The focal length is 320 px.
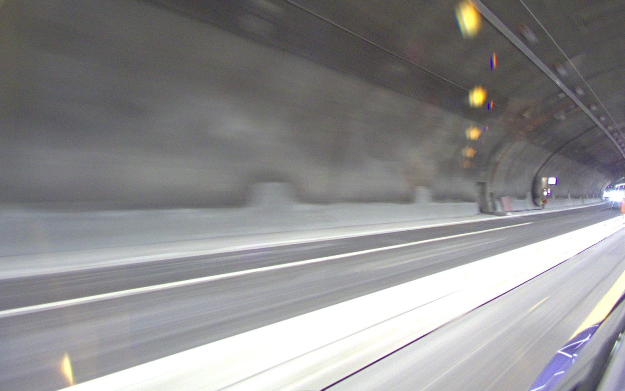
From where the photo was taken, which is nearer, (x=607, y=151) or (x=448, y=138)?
(x=448, y=138)

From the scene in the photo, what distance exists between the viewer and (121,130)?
8.07 meters

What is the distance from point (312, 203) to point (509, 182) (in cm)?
2150

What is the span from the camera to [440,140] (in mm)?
17362

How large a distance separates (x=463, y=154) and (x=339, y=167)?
10.4 m

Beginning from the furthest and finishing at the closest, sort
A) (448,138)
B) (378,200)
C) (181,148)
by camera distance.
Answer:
1. (448,138)
2. (378,200)
3. (181,148)

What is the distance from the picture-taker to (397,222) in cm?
1496

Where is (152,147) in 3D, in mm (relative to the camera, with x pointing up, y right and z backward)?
(1122, -4144, -8601)

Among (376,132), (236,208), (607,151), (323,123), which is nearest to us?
(236,208)

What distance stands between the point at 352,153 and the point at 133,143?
27.0ft

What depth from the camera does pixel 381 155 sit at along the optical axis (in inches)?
582

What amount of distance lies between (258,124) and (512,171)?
2417cm

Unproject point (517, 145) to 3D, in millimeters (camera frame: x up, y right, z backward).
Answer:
(3248, 15275, -23619)

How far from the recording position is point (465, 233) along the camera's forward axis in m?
12.0

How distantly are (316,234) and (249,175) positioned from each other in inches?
114

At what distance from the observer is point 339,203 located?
1321cm

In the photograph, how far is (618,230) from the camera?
1282 centimetres

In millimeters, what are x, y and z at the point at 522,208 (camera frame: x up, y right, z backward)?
(-1382, 18438, -27781)

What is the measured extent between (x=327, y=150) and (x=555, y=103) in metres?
17.4

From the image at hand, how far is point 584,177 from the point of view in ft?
156

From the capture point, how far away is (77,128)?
750cm

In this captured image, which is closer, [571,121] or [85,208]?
[85,208]

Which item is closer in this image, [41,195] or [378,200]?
[41,195]
